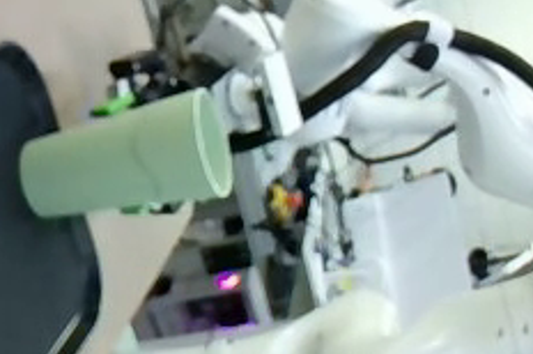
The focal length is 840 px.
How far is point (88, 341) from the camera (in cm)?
73.1
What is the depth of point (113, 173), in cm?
65.0
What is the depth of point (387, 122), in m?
2.32
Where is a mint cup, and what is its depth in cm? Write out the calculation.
Position in the image: (159, 152)
Opposite edges: (23, 190), (225, 139)
Apparent size = sqrt((225 - 23)^2 + (190 - 139)^2) = 208 px
Real size ≈ 17.2 cm
Distance = focal length * real size / apparent size = 840 * 17.2 / 208 = 69.5 cm
